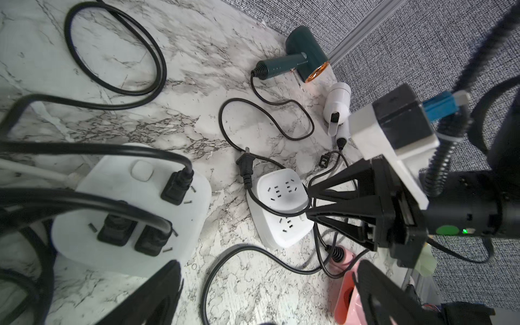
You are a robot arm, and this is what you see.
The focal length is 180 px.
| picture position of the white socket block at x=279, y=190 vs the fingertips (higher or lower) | higher |
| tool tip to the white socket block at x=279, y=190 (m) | 0.163 |
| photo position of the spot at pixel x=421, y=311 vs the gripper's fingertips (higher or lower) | lower |
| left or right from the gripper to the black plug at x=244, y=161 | left |
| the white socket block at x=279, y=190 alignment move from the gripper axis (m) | 0.019 to the right / 0.056 down |
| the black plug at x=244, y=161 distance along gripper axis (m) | 0.159 |
